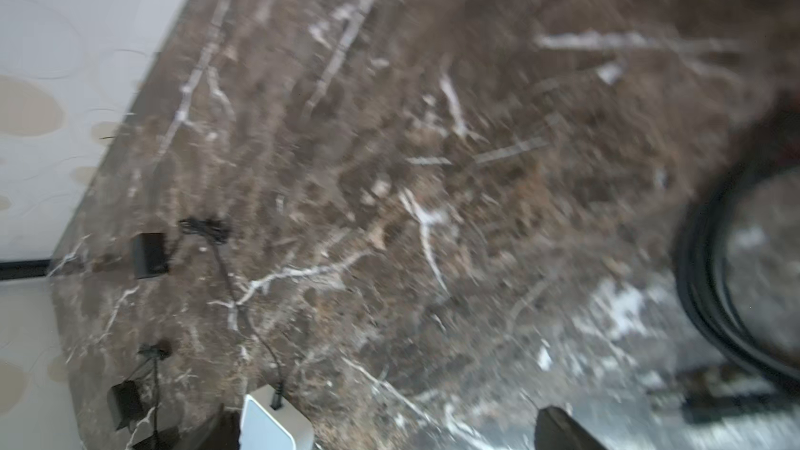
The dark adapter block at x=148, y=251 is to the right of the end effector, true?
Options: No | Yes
No
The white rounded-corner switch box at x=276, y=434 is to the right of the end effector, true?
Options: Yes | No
No
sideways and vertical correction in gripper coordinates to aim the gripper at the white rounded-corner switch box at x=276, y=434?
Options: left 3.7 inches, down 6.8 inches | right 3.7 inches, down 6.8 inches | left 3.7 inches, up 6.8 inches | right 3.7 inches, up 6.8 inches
left 3.7 inches, down 6.8 inches
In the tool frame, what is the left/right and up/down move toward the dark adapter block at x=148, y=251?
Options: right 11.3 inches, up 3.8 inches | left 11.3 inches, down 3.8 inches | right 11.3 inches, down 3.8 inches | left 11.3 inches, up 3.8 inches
left 11.3 inches, down 3.8 inches
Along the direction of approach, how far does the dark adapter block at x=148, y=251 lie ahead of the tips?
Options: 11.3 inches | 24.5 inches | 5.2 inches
11.3 inches
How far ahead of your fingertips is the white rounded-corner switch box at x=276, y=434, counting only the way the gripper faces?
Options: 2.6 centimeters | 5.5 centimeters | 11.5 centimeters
11.5 centimeters
